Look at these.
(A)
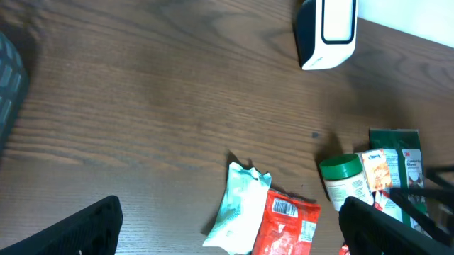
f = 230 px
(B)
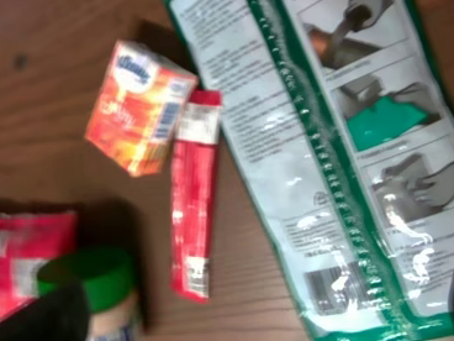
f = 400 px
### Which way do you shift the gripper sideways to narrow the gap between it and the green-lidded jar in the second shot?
Left.

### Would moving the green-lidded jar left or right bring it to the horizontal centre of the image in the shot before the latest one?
Left.

